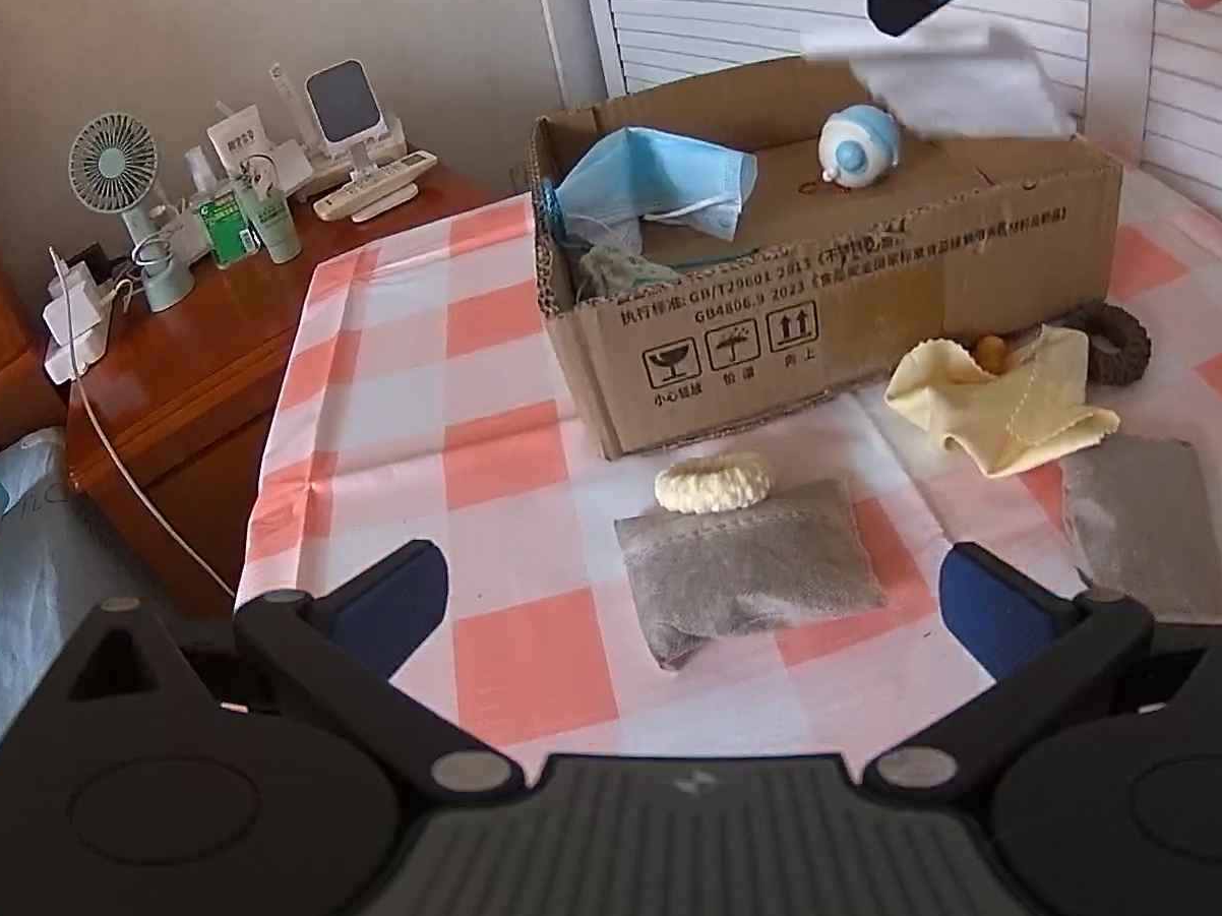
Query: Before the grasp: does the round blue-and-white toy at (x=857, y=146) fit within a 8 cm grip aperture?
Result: yes
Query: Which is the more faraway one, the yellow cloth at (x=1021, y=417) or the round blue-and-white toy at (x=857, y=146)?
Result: The farther one is the round blue-and-white toy.
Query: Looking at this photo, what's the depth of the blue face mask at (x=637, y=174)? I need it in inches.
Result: It's roughly 16.6 in from the lens.
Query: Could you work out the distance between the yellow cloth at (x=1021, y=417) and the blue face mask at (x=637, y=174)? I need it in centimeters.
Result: 25.4 cm
